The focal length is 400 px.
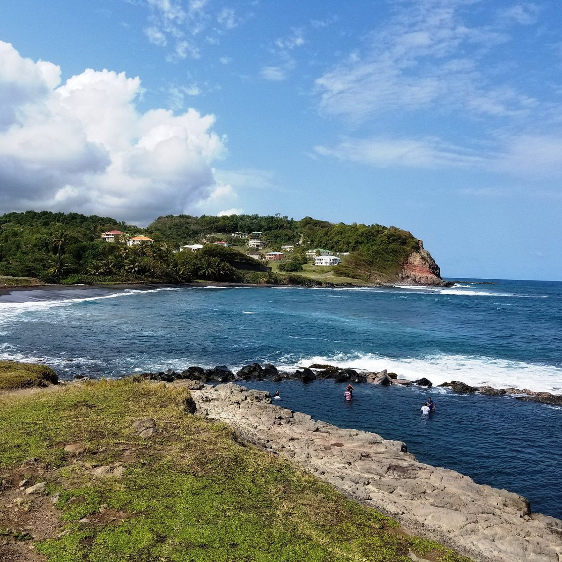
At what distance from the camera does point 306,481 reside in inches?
481

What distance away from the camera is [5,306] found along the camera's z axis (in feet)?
186

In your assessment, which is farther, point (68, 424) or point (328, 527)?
point (68, 424)

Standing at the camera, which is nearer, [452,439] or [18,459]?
[18,459]

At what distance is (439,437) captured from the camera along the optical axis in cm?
2017

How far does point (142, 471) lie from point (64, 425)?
184 inches

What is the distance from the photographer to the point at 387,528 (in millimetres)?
10180

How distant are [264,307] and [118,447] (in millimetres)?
58332

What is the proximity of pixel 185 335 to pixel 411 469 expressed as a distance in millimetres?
33180

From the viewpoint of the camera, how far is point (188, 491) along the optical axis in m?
10.7

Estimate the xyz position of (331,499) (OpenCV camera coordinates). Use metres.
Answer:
(1.40, 6.10, 11.22)

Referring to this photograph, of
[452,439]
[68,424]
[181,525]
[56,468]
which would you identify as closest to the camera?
[181,525]

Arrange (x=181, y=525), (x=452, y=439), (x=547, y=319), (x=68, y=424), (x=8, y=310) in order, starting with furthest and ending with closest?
(x=547, y=319)
(x=8, y=310)
(x=452, y=439)
(x=68, y=424)
(x=181, y=525)

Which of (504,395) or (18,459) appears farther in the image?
(504,395)

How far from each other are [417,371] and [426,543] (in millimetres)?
23842

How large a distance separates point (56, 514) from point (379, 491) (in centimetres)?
910

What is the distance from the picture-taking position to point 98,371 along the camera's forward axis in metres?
28.9

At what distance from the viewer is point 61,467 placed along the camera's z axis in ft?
37.7

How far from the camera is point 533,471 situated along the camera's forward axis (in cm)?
1709

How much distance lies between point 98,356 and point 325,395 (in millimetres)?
19135

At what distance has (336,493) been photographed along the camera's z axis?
11695 millimetres

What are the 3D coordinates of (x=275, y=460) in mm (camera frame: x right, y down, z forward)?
(-196, 5995, 13484)

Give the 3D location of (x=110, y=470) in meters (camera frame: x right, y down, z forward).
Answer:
(-4.85, 5.40, 11.48)
